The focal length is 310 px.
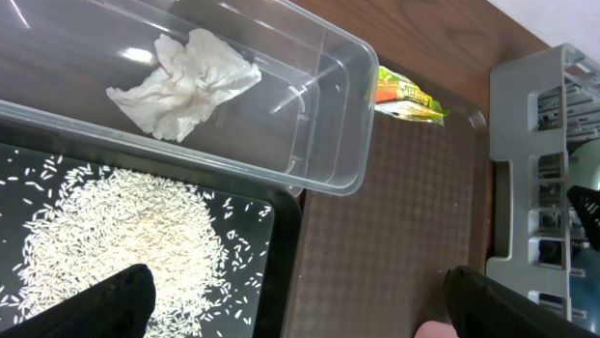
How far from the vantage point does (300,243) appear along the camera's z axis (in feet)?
1.087

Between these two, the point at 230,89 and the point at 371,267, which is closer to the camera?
the point at 230,89

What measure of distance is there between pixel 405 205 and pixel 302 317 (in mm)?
191

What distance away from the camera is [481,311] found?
80 millimetres

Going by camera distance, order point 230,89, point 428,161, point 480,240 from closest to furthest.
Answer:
point 230,89, point 428,161, point 480,240

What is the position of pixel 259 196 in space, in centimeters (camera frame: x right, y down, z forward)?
(-4.0, 2.7, 31.1)

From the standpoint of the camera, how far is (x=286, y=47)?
29.1 centimetres

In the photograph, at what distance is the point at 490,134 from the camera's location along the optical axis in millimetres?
506

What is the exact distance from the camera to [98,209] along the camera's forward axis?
25.0cm

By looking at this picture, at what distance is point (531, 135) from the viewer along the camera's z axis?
453mm

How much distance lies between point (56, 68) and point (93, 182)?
95mm

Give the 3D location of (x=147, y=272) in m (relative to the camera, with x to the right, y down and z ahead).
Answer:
(-0.046, 0.031, 0.094)

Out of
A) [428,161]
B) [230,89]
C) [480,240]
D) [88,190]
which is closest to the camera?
[88,190]

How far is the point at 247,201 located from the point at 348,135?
11.8 cm

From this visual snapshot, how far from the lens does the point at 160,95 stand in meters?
0.259

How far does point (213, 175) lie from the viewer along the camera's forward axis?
0.951 feet

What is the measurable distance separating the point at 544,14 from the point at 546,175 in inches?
13.03

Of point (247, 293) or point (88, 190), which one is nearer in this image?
point (88, 190)

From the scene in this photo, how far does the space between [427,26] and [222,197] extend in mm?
393

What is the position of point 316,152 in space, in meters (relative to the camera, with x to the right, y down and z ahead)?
(0.017, -0.017, 0.320)

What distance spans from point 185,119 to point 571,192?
1.480ft

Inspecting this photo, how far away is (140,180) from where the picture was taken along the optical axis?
10.48 inches

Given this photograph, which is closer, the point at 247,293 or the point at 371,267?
the point at 247,293
